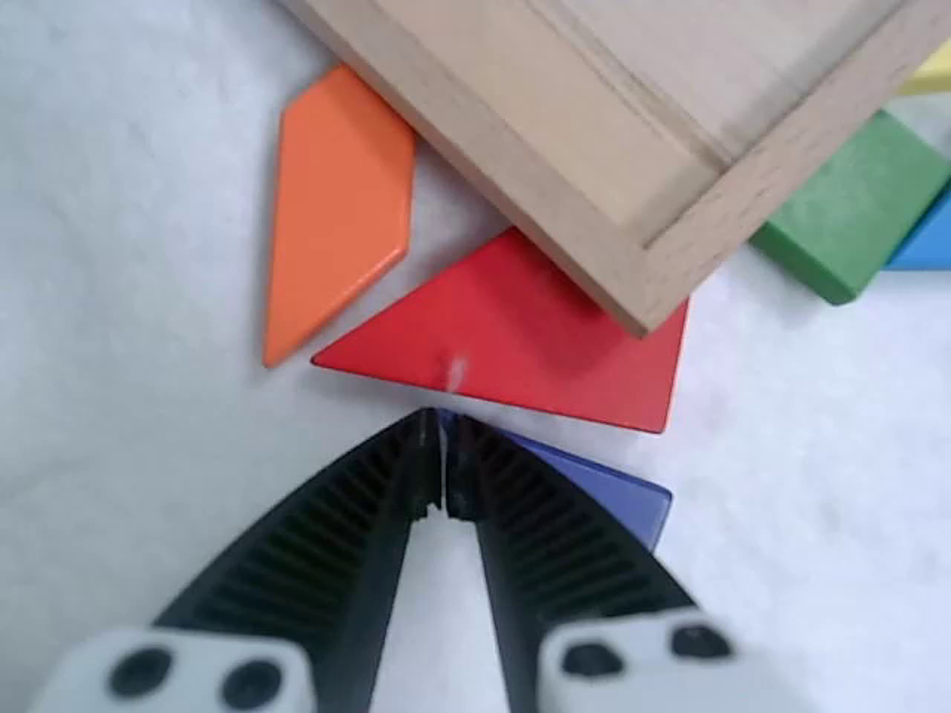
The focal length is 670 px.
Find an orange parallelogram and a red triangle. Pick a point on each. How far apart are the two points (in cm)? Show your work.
Orange parallelogram: pixel (341, 207), depth ~ 13.7 cm
Red triangle: pixel (534, 340), depth ~ 13.7 cm
Difference across the image ~ 4.8 cm
Depth difference = 13.7 - 13.7 = 0.0 cm
Total distance = sqrt(difference across the image**2 + depth difference**2) = sqrt(4.8**2 + 0.0**2) = 4.8 cm
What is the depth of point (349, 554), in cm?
9.5
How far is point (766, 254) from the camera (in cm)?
14.9
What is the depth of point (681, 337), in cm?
13.7
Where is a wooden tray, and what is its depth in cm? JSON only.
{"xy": [507, 150], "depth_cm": 12.9}
